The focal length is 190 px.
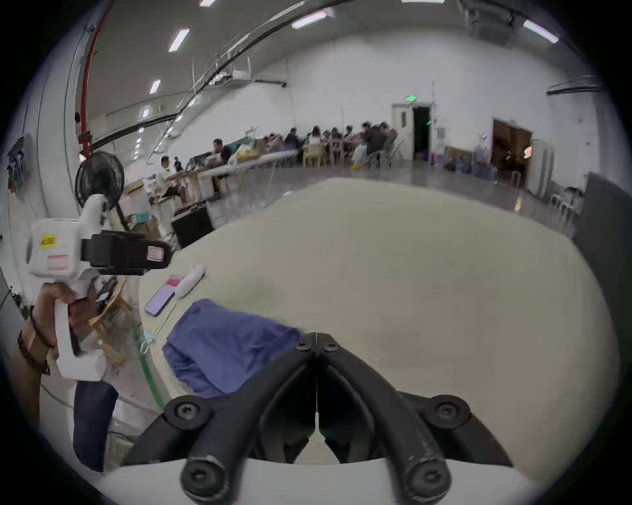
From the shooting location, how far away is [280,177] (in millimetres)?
4381

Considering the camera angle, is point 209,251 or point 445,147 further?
point 445,147

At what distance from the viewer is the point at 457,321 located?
29.9 cm

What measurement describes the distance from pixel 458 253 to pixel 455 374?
393 millimetres

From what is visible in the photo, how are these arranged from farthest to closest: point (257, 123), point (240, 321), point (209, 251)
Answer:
point (257, 123) → point (209, 251) → point (240, 321)

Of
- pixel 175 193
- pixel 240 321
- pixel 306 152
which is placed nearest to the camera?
pixel 240 321

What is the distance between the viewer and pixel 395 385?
231 millimetres

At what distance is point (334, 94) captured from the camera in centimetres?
549.6

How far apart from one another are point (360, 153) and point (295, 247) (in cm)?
428.8

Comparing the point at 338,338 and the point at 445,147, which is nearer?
the point at 338,338

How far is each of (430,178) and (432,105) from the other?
3154 mm

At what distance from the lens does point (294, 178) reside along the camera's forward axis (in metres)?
4.042

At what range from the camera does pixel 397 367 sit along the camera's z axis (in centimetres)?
25.7

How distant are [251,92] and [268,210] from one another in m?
10.682

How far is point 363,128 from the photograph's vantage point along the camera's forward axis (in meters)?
3.870

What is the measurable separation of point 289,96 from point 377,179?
667.0 centimetres

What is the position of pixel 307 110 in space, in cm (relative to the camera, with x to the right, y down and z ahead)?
(-36.9, -602.8, 646.1)

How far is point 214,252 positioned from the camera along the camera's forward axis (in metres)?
0.626

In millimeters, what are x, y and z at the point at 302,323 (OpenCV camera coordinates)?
(-27, 143, 361)

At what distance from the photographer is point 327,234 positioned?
25.69 inches

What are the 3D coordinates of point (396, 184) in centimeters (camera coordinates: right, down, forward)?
(54.5, -45.6, 113.5)

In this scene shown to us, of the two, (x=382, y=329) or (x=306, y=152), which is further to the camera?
(x=306, y=152)

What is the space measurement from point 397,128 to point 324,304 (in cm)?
707.1
